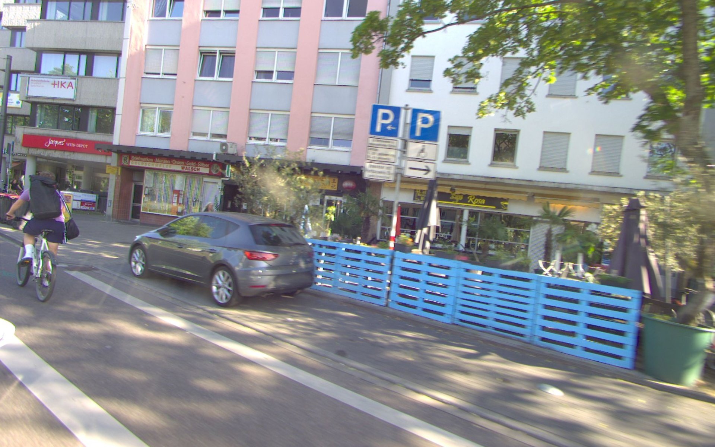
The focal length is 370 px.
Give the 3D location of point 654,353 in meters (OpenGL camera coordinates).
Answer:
(3.69, -1.44, -4.58)

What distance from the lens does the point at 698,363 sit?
4.43 m

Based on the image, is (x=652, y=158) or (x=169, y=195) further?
(x=169, y=195)

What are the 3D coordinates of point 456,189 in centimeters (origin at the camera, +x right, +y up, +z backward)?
(412, 178, -1557)

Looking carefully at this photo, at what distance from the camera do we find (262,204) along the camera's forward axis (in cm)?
940

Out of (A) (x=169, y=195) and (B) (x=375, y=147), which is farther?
(A) (x=169, y=195)

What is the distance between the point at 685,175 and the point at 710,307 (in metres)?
1.62

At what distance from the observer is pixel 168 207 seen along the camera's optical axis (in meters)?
19.5

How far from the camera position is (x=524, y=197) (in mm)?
14981

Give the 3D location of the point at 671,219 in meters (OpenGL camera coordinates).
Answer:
(4.06, 0.17, -4.78)

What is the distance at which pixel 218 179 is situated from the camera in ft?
60.9

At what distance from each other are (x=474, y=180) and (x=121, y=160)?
59.1 feet

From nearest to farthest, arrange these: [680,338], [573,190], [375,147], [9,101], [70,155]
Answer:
[680,338], [375,147], [573,190], [70,155], [9,101]

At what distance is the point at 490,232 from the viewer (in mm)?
12317

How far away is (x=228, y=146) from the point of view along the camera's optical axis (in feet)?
57.8

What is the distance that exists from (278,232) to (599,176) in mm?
14168

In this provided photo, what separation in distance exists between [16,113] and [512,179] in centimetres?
4318

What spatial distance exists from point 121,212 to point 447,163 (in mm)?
17382

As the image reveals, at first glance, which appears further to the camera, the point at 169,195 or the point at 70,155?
the point at 70,155

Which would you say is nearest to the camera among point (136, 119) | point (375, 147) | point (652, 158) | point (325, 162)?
point (652, 158)

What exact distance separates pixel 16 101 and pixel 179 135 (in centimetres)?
2761

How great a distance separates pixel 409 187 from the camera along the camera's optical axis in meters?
16.1

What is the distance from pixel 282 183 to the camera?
399 inches
